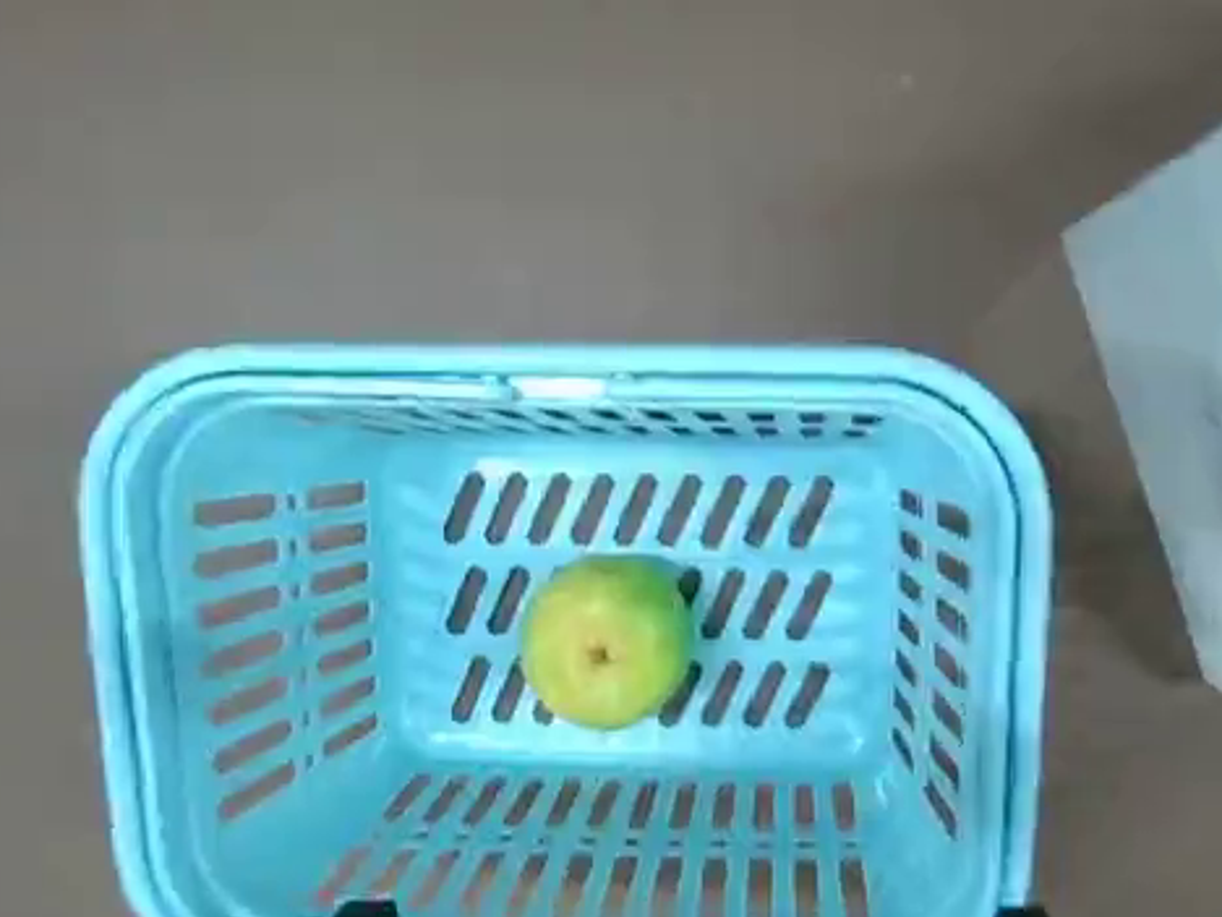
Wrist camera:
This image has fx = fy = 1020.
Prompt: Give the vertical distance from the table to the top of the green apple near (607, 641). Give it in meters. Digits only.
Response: 0.066

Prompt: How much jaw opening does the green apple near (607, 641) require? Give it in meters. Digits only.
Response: 0.075

